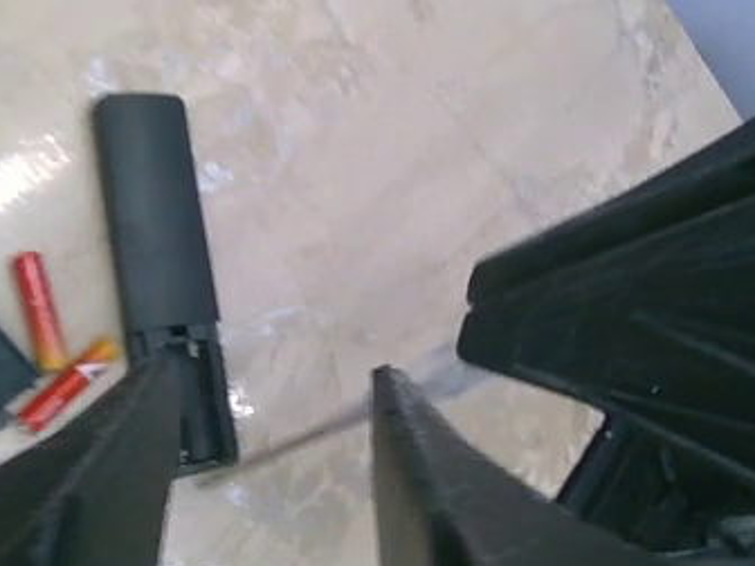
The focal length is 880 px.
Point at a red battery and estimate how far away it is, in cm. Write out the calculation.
Position in the image: (48, 344)
Opposite edges: (24, 252), (55, 372)
Span in pixels = sqrt((55 - 24)^2 + (372 - 252)^2) = 124 px
Real span: about 4.4 cm
Distance from the camera = focal length * real span / span in pixels = 880 * 4.4 / 124 = 31.2 cm
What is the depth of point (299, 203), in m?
0.392
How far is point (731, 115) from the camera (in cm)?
59.9
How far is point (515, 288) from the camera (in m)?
0.182
